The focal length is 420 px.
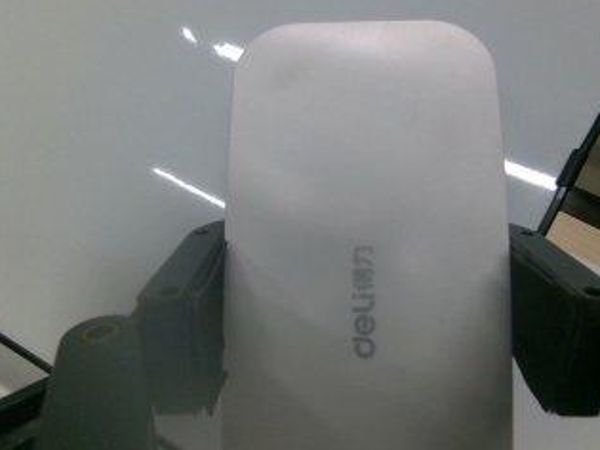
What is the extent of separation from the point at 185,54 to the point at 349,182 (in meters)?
0.096

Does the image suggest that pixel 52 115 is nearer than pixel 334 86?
No

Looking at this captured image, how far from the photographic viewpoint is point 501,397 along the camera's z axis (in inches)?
3.17

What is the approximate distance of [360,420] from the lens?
0.268ft

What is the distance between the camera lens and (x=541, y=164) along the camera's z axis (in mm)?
122

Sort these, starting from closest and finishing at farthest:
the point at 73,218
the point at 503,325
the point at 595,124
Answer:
the point at 503,325 → the point at 595,124 → the point at 73,218

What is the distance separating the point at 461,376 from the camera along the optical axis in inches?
3.17

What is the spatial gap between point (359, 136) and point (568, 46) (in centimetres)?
8.5

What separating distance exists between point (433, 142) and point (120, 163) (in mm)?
112

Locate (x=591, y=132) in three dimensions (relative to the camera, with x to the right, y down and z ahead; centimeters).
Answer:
(8.8, -2.8, 12.0)

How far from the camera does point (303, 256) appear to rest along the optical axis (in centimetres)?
8.6

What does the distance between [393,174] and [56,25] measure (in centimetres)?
14.9

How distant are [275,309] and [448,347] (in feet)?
0.117

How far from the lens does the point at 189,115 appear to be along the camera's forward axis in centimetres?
14.7

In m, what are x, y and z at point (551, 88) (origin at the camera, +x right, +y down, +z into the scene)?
(0.077, -0.042, 0.122)

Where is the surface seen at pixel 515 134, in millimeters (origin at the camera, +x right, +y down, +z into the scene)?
(66, -28, 124)

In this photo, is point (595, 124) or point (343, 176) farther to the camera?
point (595, 124)

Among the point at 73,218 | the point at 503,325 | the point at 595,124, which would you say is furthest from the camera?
the point at 73,218

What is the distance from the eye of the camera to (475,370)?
0.265 feet

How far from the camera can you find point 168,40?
5.97 inches

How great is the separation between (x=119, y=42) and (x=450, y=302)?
14.7 cm

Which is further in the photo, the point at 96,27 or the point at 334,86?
the point at 96,27

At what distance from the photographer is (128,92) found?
0.500 feet
